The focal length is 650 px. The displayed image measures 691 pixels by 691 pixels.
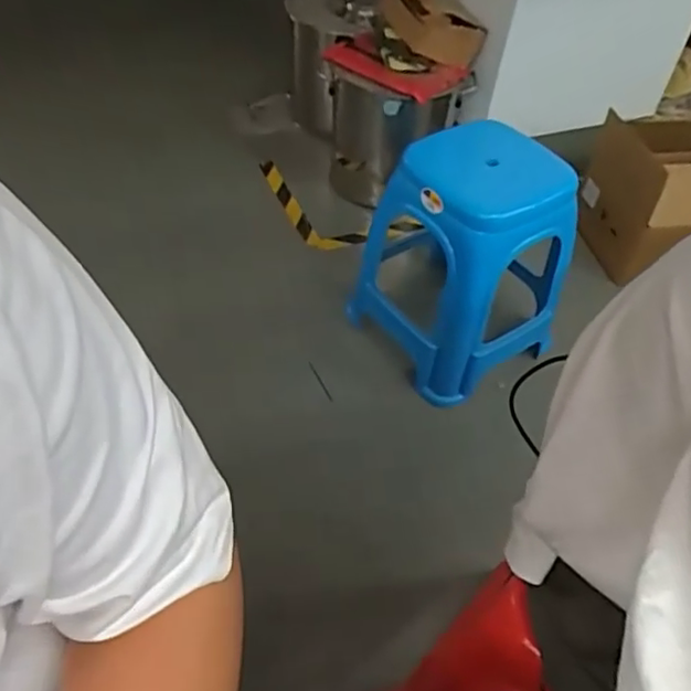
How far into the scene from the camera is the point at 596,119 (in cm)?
208.7

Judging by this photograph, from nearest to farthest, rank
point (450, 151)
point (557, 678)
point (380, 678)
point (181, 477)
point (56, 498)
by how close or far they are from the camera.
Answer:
point (56, 498), point (181, 477), point (557, 678), point (380, 678), point (450, 151)

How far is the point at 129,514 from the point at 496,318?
146.5cm

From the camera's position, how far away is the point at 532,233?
4.026 feet

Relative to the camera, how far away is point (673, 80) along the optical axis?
2.046 metres

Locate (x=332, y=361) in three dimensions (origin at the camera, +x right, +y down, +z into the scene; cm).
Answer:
(-3.0, 3.8, 154.0)

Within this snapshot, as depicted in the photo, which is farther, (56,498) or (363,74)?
(363,74)

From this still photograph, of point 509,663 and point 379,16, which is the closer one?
point 509,663

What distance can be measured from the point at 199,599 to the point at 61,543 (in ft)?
0.375

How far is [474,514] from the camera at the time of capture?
1.240 metres

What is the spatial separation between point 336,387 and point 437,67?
858 millimetres

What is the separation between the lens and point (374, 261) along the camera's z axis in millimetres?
1473

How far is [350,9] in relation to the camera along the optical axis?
1889 millimetres

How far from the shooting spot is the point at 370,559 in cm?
125.1

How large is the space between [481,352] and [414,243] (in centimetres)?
42.9

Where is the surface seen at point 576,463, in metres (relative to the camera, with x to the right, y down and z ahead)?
(0.179, 0.091, 0.504)

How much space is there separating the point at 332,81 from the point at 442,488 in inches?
44.15

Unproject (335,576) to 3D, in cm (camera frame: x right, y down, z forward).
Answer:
(-2.0, 44.0, 124.1)

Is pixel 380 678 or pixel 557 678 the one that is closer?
pixel 557 678

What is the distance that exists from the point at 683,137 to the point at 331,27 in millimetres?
1069

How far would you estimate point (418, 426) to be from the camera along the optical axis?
4.533ft

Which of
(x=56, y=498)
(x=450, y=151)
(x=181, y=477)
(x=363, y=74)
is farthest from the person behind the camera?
(x=363, y=74)

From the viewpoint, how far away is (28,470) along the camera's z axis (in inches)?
8.57
